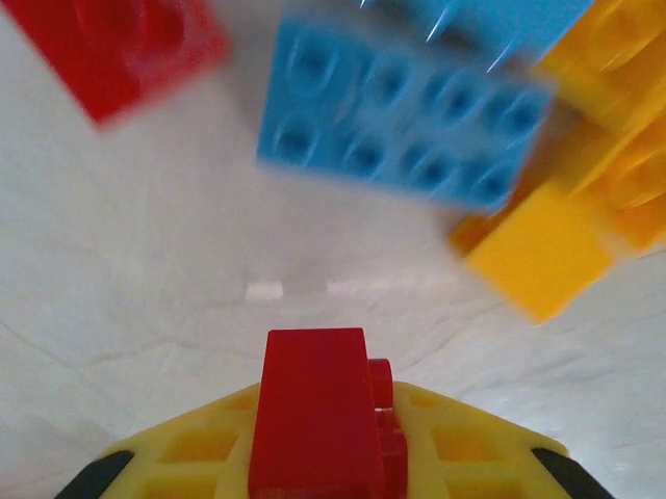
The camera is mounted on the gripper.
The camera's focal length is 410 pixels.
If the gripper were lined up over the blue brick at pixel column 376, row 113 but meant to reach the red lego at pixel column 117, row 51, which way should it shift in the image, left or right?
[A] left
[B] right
[A] left
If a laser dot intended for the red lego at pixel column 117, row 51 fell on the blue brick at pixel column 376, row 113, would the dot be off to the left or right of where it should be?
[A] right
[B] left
[A] right
